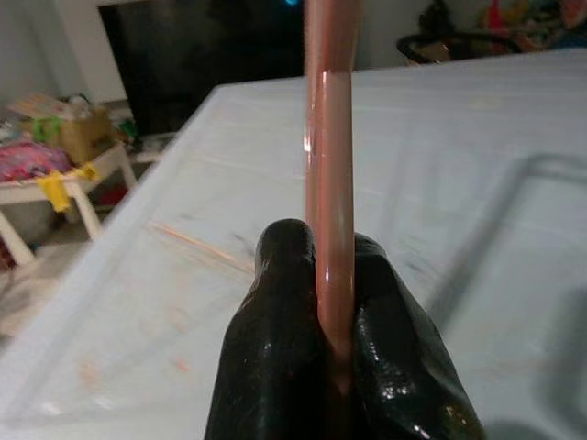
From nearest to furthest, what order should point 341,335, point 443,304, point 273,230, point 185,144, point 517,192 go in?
point 341,335 → point 273,230 → point 443,304 → point 517,192 → point 185,144

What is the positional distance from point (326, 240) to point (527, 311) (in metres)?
0.132

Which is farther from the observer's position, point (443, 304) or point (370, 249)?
point (443, 304)

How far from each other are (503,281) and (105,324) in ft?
0.642

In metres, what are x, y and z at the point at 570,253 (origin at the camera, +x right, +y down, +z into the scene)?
(0.139, 0.017, 0.184)

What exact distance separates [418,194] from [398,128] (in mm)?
153

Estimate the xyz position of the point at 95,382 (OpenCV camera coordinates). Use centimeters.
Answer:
(-8.4, 6.9, 15.5)

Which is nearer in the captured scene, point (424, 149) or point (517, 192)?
point (517, 192)

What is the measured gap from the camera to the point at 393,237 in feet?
0.695

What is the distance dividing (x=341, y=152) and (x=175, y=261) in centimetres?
18.5

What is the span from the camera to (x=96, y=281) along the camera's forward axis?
0.718ft

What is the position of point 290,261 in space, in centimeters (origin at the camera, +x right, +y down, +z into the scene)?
(-0.1, 0.8, 7.2)

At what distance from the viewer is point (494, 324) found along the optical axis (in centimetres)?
14.9

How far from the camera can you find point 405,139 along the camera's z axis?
0.351m

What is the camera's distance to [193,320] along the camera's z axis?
18.1cm

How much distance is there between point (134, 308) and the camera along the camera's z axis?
19.4 cm

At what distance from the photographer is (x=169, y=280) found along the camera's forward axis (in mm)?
213

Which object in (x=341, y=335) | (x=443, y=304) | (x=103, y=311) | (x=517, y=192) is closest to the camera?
(x=341, y=335)

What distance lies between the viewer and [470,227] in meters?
0.212

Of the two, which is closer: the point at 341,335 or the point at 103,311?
the point at 341,335

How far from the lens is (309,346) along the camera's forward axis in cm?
5.8

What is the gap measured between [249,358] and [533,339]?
5.19 inches

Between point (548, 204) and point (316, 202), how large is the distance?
0.713ft
